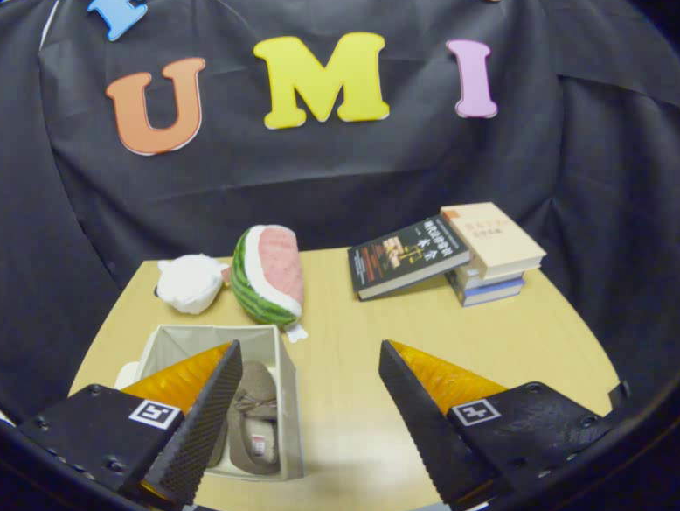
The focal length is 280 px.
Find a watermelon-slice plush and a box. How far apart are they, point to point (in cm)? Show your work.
Watermelon-slice plush: pixel (266, 274), depth ≈ 53.3 cm
Box: pixel (176, 342), depth ≈ 38.3 cm
Difference across the image ≈ 17.4 cm
Depth difference = 53.3 - 38.3 = 15.0 cm
Distance = sqrt(difference across the image^2 + depth difference^2) = sqrt(17.4^2 + 15.0^2) = 23.0 cm
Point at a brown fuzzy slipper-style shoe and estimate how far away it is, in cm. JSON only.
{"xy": [251, 418], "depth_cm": 32.8}
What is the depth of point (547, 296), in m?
0.507
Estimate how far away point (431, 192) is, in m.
0.880
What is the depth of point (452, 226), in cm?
65.3
